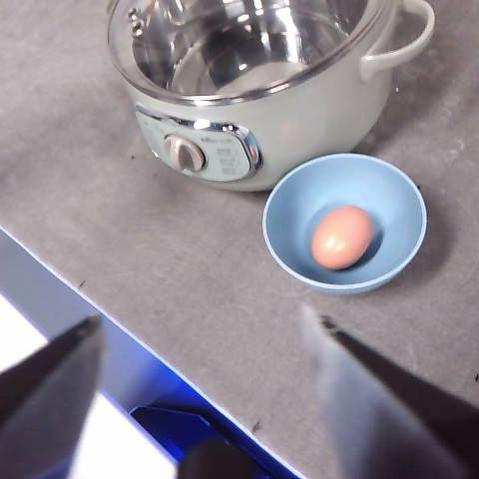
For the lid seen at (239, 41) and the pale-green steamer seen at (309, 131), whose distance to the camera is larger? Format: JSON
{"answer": "lid"}
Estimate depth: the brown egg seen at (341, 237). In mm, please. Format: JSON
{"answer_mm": 357}
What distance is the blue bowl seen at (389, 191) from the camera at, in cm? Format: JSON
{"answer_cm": 36.7}
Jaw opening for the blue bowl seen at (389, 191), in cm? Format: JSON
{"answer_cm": 12.0}
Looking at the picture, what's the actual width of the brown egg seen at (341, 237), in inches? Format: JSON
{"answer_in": 2.2}
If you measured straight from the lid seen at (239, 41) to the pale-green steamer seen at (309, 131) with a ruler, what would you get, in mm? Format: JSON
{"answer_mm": 195}
